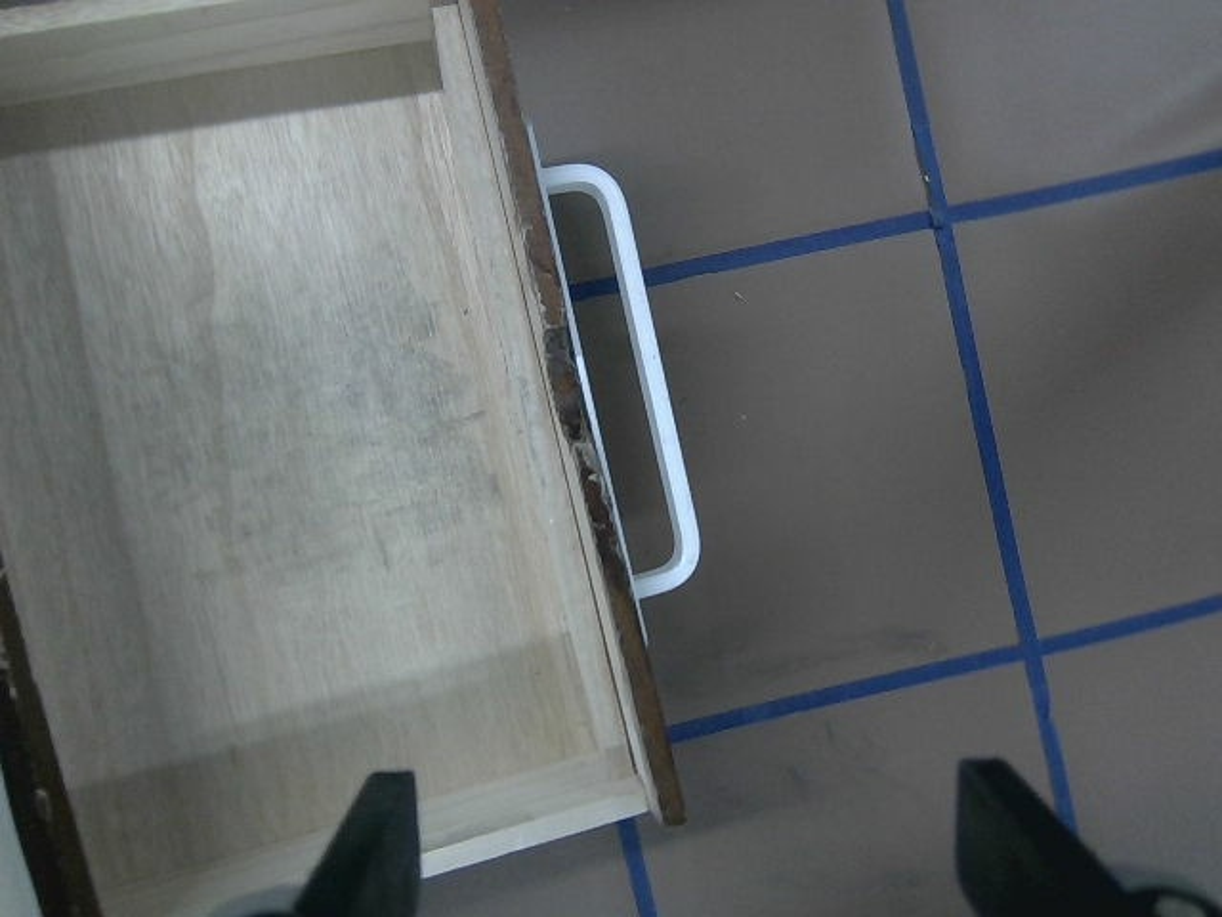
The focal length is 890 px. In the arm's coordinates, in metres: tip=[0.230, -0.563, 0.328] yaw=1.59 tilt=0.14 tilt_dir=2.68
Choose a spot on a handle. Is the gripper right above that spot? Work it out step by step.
Handle: at (562, 180)
Going straight down, the gripper lands at: (627, 635)
Error right in the image ≈ -0.019 m
Error up in the image ≈ 0.167 m
Image right, in the arm's axes = (cos(yaw), sin(yaw)) = (cos(1.59), sin(1.59)) = (-0.019, 1.000)
Image up, in the arm's axes = (-sin(yaw), cos(yaw)) = (-1.000, -0.019)
Move = error right × image right + error up × image up = -0.019 × (-0.019, 1.000) + 0.167 × (-1.000, -0.019) = (-0.167, -0.022) m
New position = tip + move = (0.230, -0.563) + (-0.167, -0.022) = (0.063, -0.585) m
Distance to move = √((-0.167)² + (-0.022)²) = 0.168 m
Lined up (within 0.02 m)? 0.168 ≥ 0.02, so no
